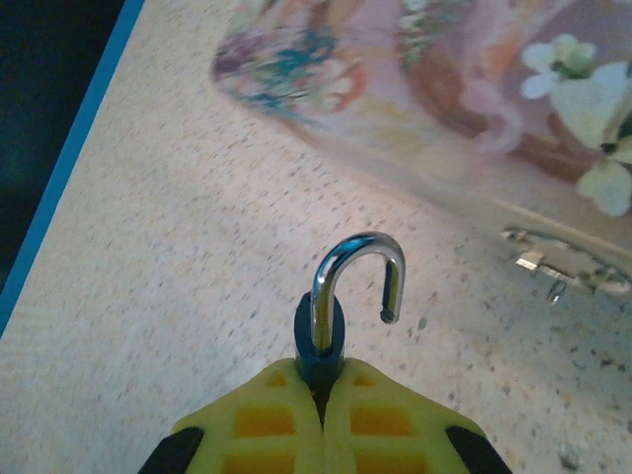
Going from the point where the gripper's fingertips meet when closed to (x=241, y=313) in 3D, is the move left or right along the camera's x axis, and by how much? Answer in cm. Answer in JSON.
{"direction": "left", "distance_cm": 4.4}

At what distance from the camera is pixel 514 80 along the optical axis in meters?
0.07

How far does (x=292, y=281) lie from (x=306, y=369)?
0.12 meters

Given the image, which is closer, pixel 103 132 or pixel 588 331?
pixel 588 331

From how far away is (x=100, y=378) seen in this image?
0.28 meters

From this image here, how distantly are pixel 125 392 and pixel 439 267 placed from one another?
0.749 feet

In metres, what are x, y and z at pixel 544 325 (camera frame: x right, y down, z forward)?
(0.080, 0.030, 0.135)

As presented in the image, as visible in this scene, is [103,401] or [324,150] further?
[103,401]

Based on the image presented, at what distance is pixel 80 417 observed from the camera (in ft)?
0.94

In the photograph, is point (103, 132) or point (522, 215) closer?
point (522, 215)

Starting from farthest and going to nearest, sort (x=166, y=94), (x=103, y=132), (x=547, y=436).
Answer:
(x=103, y=132), (x=166, y=94), (x=547, y=436)

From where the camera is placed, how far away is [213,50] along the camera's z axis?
0.30 metres

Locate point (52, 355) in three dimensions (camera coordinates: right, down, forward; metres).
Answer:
(-0.231, 0.099, 0.333)

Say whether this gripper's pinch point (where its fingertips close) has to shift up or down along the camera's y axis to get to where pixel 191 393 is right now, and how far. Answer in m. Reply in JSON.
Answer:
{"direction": "down", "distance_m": 0.055}

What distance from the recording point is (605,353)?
0.12 metres

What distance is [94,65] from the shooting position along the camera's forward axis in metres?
0.45

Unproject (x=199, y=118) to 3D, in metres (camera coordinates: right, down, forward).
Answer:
(-0.087, -0.091, 0.286)

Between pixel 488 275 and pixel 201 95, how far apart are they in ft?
0.80

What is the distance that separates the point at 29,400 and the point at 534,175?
42.8cm

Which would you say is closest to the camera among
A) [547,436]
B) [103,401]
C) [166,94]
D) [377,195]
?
[547,436]

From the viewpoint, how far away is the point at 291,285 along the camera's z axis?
0.664ft

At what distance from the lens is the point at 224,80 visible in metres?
0.13

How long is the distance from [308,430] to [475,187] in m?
0.05

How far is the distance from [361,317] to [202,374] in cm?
10.9

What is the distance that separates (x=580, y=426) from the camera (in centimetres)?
12.4

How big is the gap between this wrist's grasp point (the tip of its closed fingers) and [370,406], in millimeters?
24

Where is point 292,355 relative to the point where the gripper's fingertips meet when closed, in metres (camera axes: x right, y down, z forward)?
(-0.014, 0.022, 0.099)
